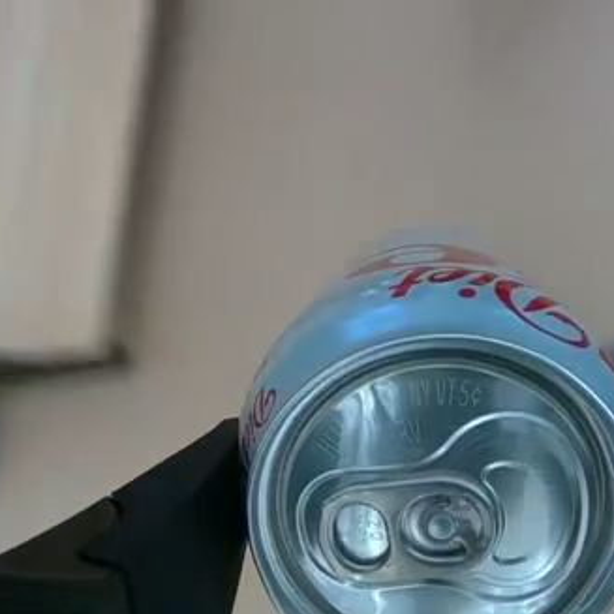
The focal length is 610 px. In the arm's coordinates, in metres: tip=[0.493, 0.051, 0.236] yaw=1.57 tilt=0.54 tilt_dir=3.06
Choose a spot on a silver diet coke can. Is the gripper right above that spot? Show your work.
Silver diet coke can: pixel (444, 502)
Where the gripper would land: (435, 450)
Offset right in the picture ≈ -0.003 m
Offset up in the picture ≈ -0.007 m
Picture right, in the arm's axes = (cos(yaw), sin(yaw)) = (cos(1.57), sin(1.57)) = (0.001, 1.000)
Picture up, in the arm's axes = (-sin(yaw), cos(yaw)) = (-1.000, 0.001)
Move = offset right × picture right + offset up × picture up = -0.003 × (0.001, 1.000) + (-0.007) × (-1.000, 0.001) = (0.007, -0.003) m
Goal = tip + move = (0.493, 0.051) + (0.007, -0.003) = (0.500, 0.048) m
Distance to move = √(0.007² + (-0.003)²) = 0.008 m
Lined up (within 0.02 m)? 0.008 < 0.02, so yes
